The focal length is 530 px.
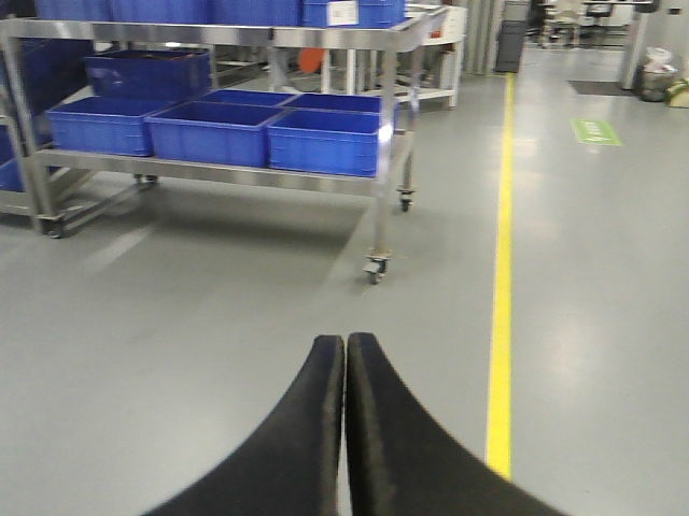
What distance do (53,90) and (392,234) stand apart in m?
1.59

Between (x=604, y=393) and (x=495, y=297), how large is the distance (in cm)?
53.4

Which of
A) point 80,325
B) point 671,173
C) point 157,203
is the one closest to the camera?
point 80,325

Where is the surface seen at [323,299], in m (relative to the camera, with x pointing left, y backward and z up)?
(0.077, -1.914, -0.209)

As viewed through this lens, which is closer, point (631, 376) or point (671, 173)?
point (631, 376)

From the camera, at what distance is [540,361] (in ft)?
5.29

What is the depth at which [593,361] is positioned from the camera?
5.305ft

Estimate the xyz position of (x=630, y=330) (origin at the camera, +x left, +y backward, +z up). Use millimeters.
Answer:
(-938, -1768, -294)

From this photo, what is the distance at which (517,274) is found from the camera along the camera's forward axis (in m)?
2.09

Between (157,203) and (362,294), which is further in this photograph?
(157,203)

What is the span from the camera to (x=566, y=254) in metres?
2.26

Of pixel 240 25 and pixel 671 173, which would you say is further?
pixel 671 173

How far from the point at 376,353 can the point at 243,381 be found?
1.49m

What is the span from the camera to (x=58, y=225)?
2318mm

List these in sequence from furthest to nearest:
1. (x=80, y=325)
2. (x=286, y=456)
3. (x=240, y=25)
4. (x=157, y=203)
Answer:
(x=157, y=203) → (x=240, y=25) → (x=80, y=325) → (x=286, y=456)

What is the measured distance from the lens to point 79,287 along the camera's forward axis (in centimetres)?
196.3

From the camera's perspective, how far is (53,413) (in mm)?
1396

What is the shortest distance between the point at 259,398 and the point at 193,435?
0.20 m

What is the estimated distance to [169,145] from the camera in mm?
2097

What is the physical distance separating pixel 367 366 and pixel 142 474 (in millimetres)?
1323

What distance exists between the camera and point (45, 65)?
2239mm

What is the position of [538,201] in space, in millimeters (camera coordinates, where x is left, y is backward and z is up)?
(-1011, -2791, 209)

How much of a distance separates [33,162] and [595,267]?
2330mm
